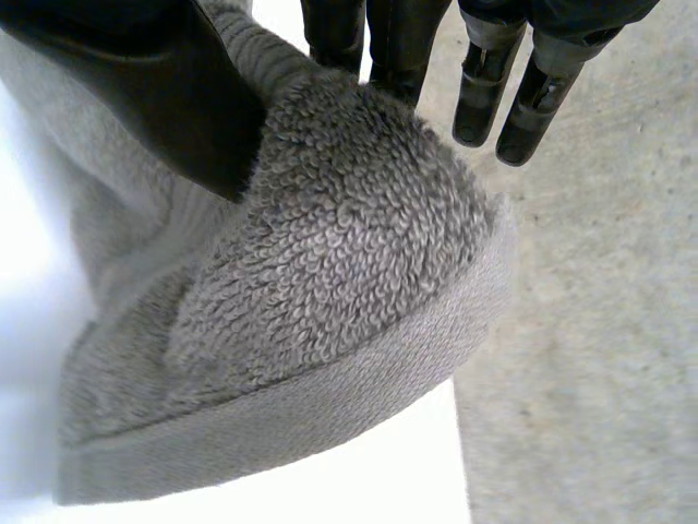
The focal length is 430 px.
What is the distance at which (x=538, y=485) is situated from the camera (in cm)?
58.9

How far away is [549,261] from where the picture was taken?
24.31 inches

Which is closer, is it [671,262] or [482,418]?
[671,262]

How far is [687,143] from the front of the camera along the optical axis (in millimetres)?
534

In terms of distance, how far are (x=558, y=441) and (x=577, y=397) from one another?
66 millimetres

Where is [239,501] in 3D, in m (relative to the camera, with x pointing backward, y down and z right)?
(-0.373, 0.212, -0.093)

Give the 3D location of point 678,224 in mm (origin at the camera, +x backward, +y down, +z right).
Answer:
(-529, -43, 415)

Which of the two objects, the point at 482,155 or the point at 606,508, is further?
the point at 482,155

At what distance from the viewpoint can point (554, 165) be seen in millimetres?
629

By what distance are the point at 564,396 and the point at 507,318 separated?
0.424 feet

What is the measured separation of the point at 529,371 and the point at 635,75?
432mm

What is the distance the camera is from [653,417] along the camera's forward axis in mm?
521

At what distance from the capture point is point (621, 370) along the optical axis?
1.798 feet

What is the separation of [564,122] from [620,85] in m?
0.080

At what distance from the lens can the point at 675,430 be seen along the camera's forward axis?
0.507m

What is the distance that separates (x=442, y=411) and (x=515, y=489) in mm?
145

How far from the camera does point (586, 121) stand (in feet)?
1.997

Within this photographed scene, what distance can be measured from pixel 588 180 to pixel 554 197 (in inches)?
1.89

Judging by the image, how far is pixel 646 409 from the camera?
1.727 feet

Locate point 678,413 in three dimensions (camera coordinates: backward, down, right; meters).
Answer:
(-0.507, 0.184, 0.397)
